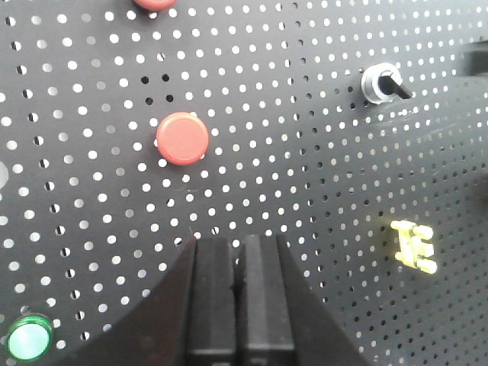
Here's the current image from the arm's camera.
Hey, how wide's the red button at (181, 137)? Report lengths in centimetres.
4.0

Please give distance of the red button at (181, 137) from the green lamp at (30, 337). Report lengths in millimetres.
166

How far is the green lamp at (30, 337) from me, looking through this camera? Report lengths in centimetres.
24.8

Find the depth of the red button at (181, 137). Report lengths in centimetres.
27.9

